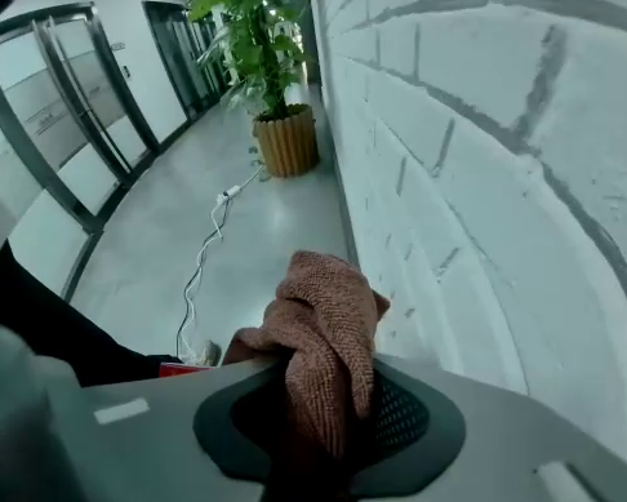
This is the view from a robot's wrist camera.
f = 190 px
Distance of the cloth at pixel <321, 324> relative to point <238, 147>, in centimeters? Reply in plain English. I get 198.3 centimeters.
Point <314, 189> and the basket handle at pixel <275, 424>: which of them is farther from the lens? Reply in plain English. I can't answer that: there isn't a basket handle in the photo.
